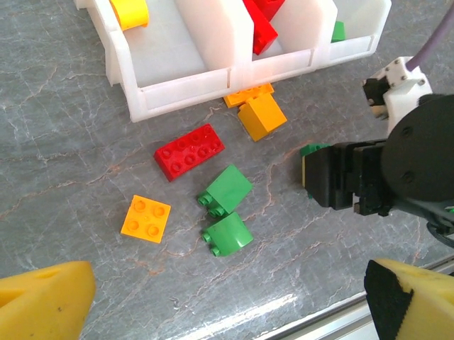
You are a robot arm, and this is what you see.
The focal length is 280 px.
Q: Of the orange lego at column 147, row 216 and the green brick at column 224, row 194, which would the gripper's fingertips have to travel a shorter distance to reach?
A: the orange lego
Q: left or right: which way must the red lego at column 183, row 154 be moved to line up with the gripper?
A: right
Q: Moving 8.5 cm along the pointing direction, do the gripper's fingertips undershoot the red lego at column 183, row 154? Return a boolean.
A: true
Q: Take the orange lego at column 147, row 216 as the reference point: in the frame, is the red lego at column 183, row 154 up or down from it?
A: up
